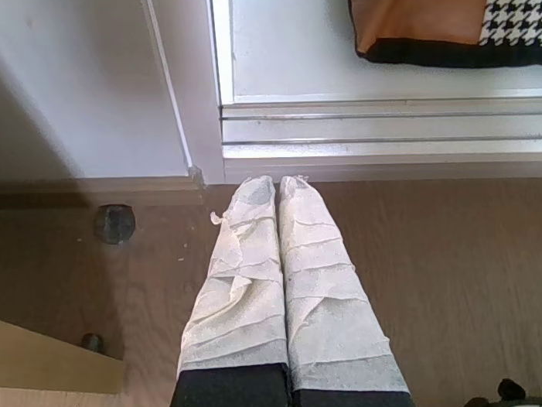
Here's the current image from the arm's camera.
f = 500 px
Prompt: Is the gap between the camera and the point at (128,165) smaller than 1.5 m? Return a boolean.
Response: True

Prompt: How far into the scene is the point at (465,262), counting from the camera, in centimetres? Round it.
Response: The point at (465,262) sits about 77 cm away.

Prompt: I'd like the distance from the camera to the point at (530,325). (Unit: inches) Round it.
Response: The depth is 29 in.

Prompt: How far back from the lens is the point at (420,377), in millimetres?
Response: Its depth is about 708 mm.

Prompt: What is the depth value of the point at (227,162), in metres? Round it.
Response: Maybe 0.75 m.

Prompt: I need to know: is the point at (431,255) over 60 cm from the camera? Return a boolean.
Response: True

